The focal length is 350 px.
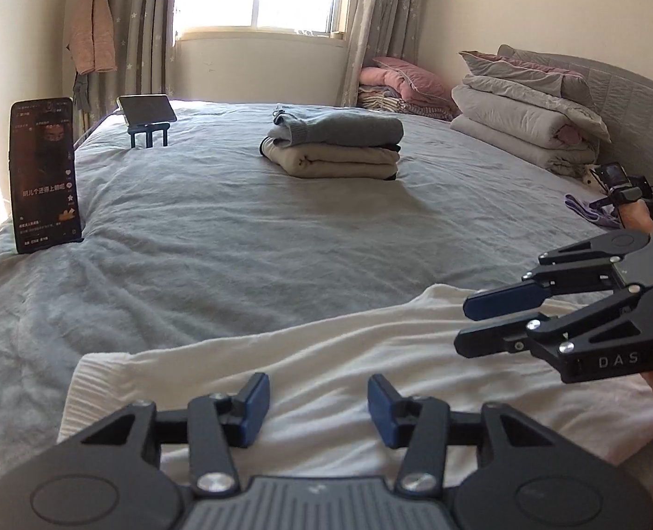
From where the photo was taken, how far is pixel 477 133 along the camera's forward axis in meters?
1.405

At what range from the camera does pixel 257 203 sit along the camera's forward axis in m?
0.396

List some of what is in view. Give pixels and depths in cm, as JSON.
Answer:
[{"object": "phone", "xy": [45, 174], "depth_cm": 26.0}, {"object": "blue stand", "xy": [149, 128], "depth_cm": 62.3}, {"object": "white garment", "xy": [322, 358], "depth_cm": 18.4}]

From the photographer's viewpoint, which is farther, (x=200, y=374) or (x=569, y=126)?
(x=569, y=126)

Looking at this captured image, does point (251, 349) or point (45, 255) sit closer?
point (251, 349)

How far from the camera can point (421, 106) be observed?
2.105 meters

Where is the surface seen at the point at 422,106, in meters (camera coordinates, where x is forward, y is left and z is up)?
(2.102, -0.641, 1.077)

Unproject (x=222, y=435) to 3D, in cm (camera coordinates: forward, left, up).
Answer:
(7.5, 2.6, -4.1)

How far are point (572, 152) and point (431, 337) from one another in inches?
56.79

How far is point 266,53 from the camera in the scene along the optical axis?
7.256 ft

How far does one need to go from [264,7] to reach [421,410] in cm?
291.6

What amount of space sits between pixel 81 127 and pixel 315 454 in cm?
252.7

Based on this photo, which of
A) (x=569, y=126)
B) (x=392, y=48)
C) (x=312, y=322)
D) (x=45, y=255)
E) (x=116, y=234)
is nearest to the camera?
(x=312, y=322)

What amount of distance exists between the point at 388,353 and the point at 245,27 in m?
2.706

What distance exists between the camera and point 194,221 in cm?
33.5

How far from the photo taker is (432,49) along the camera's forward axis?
241.6cm

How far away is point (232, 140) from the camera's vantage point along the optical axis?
70.5cm

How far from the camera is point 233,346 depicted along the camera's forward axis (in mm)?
172
